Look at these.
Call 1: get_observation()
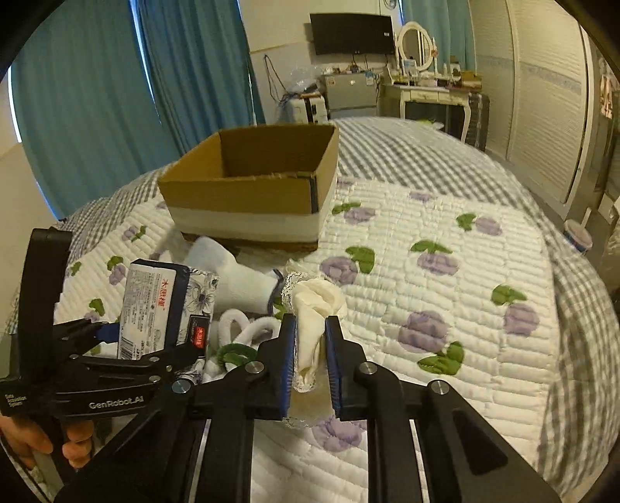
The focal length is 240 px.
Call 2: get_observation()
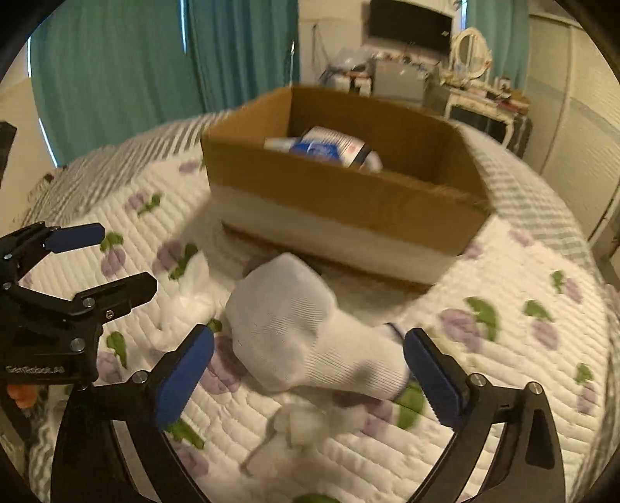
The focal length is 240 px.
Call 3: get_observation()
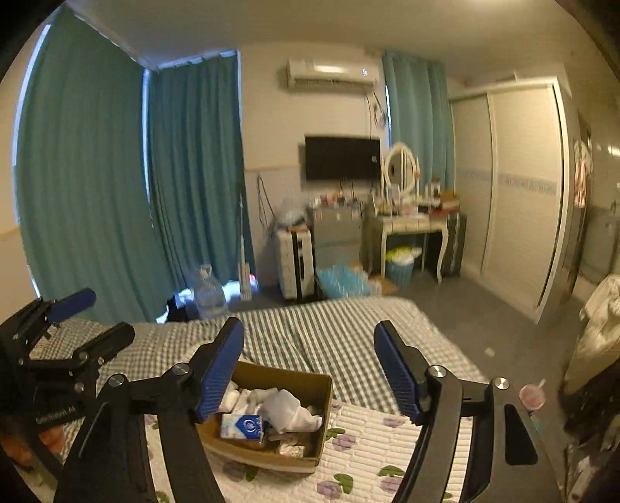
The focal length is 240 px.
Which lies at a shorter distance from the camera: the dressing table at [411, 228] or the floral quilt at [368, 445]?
floral quilt
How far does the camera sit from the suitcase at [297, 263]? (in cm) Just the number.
195.9
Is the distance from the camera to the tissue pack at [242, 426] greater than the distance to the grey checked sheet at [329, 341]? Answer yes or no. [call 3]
No.
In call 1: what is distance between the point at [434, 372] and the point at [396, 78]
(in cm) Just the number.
223.8
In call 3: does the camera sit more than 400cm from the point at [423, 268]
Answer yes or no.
No.
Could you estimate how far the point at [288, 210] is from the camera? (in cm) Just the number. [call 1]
26.0
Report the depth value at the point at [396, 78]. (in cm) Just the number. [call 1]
152.2
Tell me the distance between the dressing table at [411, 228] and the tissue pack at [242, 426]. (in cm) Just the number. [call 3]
204.5
